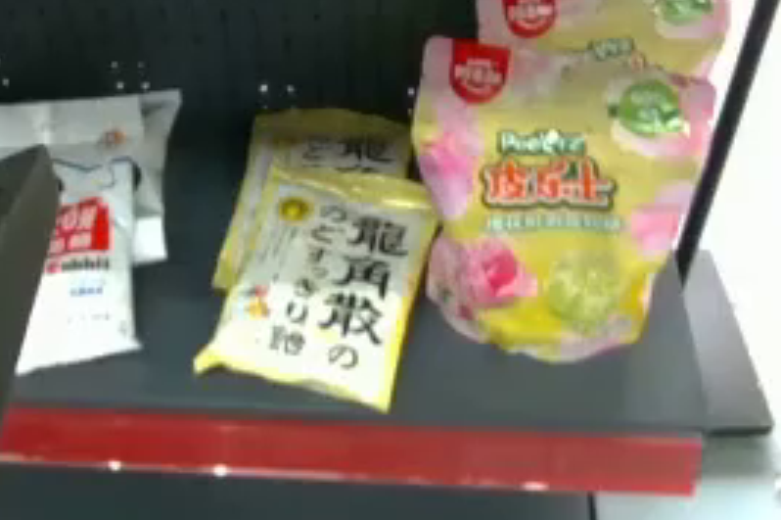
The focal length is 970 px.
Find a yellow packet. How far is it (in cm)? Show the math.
Position in the image: (321, 301)
Edge pixels: (244, 261), (412, 304)
Span in pixels = sqrt((412 - 244)^2 + (304 - 261)^2) = 173 px
Actual span: about 12.1 cm
Distance = focal length * actual span / span in pixels = 970 * 12.1 / 173 = 67.8 cm
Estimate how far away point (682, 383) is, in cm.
64.6
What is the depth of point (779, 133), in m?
1.56
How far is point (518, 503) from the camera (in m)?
1.02
